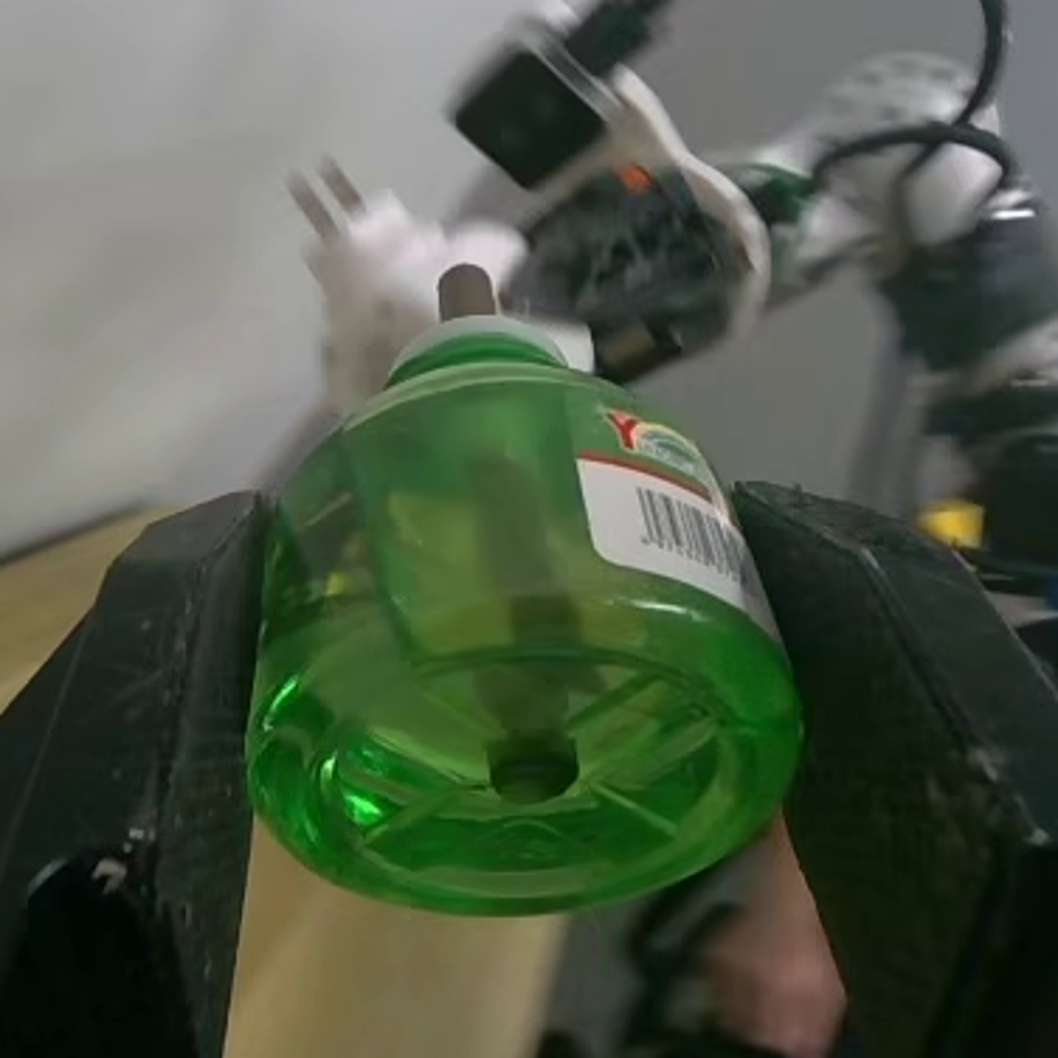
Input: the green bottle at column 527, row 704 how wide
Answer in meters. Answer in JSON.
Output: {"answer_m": 0.048}
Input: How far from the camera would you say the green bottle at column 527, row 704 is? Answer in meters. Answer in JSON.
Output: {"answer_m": 0.079}
